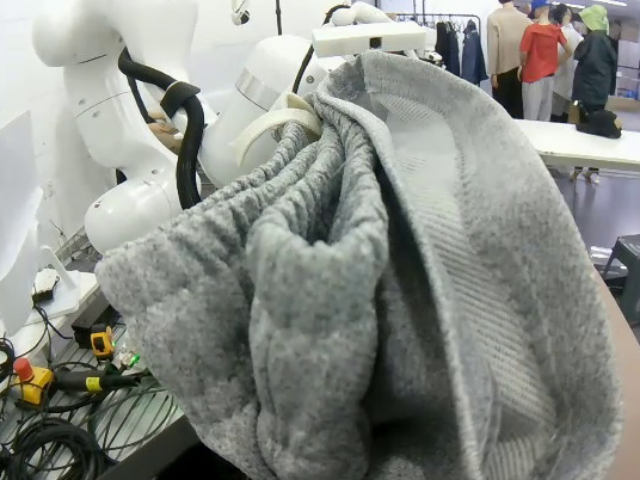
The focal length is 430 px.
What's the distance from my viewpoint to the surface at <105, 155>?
68 centimetres
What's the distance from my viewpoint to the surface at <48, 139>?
271 centimetres
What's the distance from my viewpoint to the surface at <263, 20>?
246 centimetres
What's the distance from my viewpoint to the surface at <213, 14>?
358 centimetres
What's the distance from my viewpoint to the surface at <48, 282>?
95 centimetres
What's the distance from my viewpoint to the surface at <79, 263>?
302 centimetres
